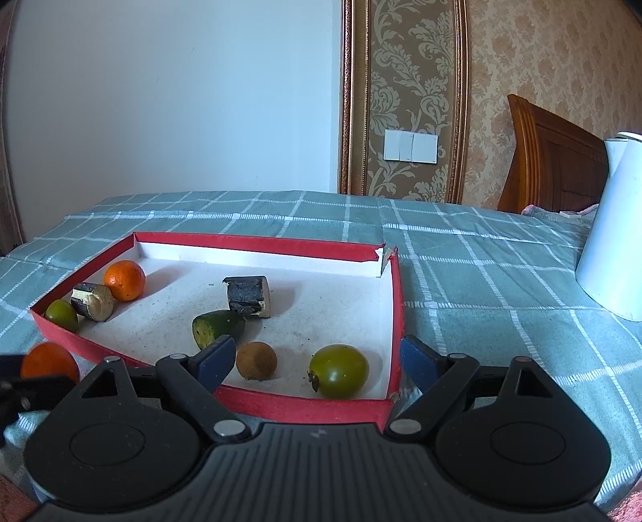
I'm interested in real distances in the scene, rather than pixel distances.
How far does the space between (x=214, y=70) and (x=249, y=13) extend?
209 mm

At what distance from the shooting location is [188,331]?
0.23 m

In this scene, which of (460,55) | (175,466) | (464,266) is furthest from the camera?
(460,55)

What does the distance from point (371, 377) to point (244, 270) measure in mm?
182

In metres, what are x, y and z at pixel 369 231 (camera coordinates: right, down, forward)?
(0.075, -0.054, 0.433)

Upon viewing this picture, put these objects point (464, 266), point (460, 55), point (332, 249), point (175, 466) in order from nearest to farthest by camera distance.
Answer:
point (175, 466)
point (332, 249)
point (464, 266)
point (460, 55)

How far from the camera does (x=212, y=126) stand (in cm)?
76.9

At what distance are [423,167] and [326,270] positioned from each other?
0.67 meters

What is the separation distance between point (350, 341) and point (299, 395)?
0.06 meters

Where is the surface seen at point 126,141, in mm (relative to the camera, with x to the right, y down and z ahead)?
(-596, -392, 737)

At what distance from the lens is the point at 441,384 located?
72 mm

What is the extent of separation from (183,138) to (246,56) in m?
0.30

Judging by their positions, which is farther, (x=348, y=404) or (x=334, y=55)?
(x=334, y=55)

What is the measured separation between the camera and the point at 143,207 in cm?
55.6

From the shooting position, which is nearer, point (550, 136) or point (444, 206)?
point (444, 206)

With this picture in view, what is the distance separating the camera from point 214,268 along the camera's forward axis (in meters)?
0.32

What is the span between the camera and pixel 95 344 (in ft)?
0.51

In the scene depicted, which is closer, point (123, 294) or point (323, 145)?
point (123, 294)

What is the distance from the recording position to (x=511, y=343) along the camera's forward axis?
0.22 meters

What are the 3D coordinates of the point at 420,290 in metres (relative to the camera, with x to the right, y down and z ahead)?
(0.104, 0.023, 0.294)

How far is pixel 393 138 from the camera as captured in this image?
0.78m

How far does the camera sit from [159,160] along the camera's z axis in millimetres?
784

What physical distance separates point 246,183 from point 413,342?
2.736 feet
